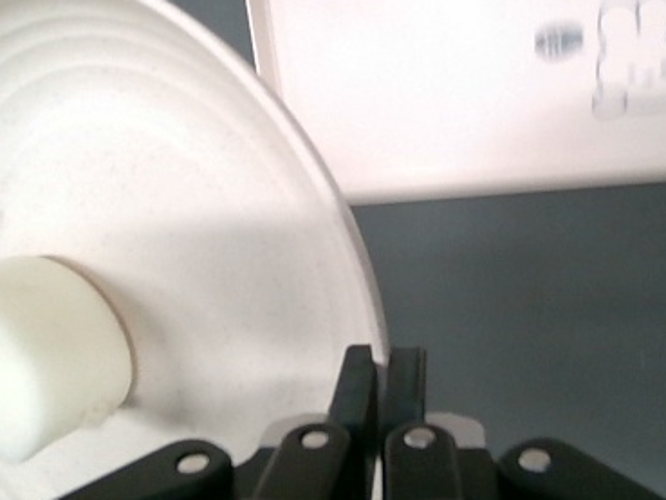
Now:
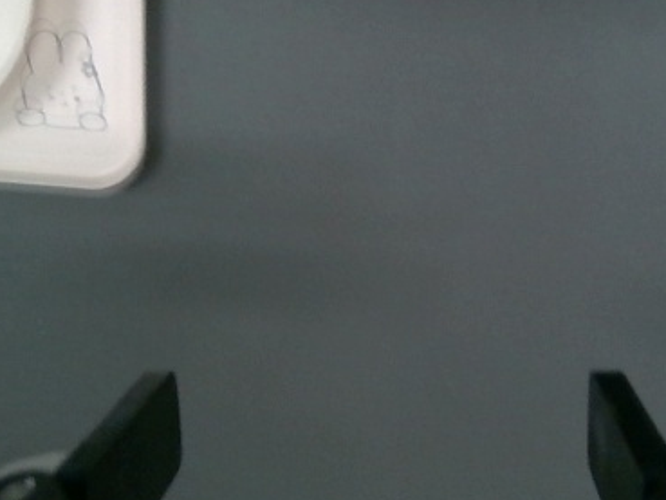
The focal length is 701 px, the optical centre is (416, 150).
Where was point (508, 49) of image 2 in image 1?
out of view
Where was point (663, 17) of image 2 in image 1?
out of view
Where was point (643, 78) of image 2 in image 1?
out of view
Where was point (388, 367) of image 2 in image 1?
out of view
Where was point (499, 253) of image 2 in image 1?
out of view
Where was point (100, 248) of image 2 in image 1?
out of view
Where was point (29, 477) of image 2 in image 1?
on the gripper
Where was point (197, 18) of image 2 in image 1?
out of view
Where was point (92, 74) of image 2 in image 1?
out of view
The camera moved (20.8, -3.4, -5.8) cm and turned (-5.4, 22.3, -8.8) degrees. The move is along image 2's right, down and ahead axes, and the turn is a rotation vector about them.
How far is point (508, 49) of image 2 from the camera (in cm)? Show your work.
Same point in image 1: out of view, so can't triangulate
Depth by eye: about 42.8 cm
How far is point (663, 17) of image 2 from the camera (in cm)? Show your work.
Same point in image 1: out of view, so can't triangulate
Depth by eye: about 42.0 cm
